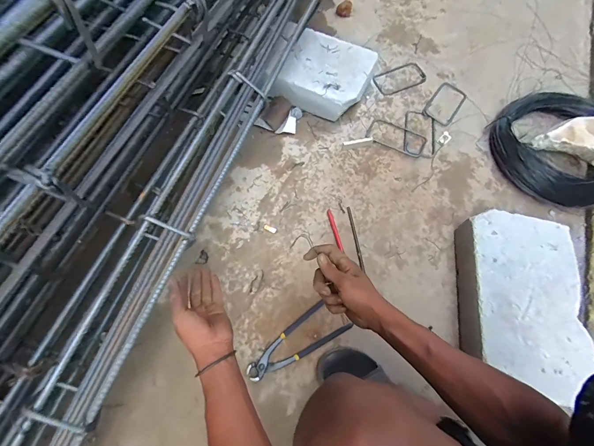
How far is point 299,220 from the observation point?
2.147 ft

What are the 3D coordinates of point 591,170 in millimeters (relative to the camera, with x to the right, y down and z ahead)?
(712, -127, 707)

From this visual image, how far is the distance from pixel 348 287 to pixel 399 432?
0.241m

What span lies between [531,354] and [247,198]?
605mm

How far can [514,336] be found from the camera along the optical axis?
50.2 centimetres

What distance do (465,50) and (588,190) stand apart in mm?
492

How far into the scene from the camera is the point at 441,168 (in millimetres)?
712

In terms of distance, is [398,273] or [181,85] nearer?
[181,85]

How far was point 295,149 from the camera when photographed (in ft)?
2.343

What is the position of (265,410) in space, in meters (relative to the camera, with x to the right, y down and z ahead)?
(-0.056, 0.338, 0.527)

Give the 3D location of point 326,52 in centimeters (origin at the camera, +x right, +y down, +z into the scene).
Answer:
(7.3, -42.3, 72.6)

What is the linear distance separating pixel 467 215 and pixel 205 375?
0.622m

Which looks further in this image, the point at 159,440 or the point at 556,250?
the point at 556,250

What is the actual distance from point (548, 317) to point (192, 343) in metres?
0.603

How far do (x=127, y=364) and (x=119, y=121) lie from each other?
1.386ft

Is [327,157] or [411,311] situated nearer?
[411,311]

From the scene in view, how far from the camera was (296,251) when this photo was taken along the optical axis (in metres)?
0.631

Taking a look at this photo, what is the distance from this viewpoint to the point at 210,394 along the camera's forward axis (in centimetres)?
36.7

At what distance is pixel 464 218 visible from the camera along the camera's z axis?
665 mm

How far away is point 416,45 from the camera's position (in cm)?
84.6

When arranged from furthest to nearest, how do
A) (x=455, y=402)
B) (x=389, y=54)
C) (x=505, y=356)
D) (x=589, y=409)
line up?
(x=389, y=54), (x=505, y=356), (x=455, y=402), (x=589, y=409)

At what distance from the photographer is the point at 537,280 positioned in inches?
21.48

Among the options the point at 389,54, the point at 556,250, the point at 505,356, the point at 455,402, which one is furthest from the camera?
the point at 389,54
